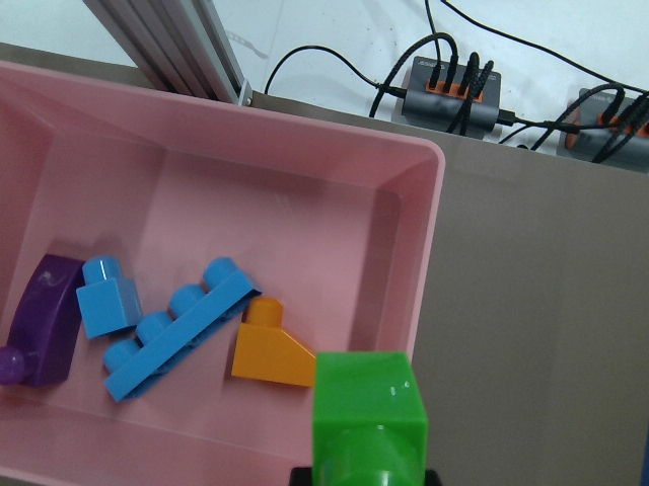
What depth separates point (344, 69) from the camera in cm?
51.3

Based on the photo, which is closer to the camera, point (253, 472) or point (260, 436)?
point (253, 472)

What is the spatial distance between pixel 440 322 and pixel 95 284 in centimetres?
26.4

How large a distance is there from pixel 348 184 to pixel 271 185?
0.064 m

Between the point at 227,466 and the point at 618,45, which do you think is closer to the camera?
the point at 227,466

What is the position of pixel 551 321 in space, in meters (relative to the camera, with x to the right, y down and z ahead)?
(0.177, 0.063, 0.368)

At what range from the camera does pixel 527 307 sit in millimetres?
370

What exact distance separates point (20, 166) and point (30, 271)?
8.5 cm

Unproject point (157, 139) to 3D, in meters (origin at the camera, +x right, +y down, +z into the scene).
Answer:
(-0.136, -0.083, 0.379)

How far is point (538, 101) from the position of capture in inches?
19.70

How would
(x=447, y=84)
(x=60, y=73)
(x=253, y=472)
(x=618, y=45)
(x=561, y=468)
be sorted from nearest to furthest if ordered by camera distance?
(x=60, y=73) → (x=253, y=472) → (x=561, y=468) → (x=447, y=84) → (x=618, y=45)

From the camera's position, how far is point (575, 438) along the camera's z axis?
0.356 metres

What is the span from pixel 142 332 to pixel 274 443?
131 mm

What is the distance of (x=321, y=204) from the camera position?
384 mm

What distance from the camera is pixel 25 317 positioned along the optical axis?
34.1cm

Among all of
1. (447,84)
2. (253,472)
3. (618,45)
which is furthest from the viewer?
(618,45)

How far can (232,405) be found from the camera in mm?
365

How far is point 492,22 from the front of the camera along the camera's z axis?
1.694 ft

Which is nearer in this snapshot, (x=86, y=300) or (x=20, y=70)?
(x=20, y=70)

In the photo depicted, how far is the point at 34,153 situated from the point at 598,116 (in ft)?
1.699

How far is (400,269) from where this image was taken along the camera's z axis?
34.3cm

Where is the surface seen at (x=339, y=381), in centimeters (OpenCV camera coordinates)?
(0.4, 4.4, 14.7)

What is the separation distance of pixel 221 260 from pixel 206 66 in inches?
5.46
